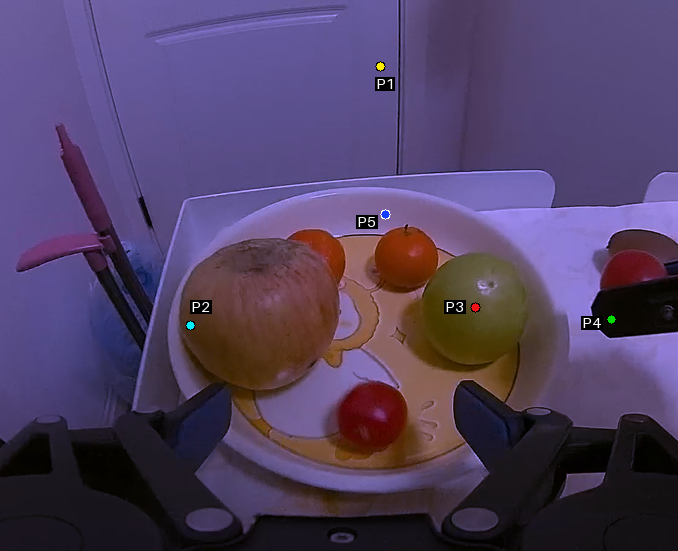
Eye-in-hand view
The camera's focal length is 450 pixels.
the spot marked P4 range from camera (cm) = 12.9
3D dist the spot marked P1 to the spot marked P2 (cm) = 106.4
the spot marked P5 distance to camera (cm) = 29.6
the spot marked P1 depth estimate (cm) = 107.2
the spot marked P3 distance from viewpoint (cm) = 19.4
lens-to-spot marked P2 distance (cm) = 18.2
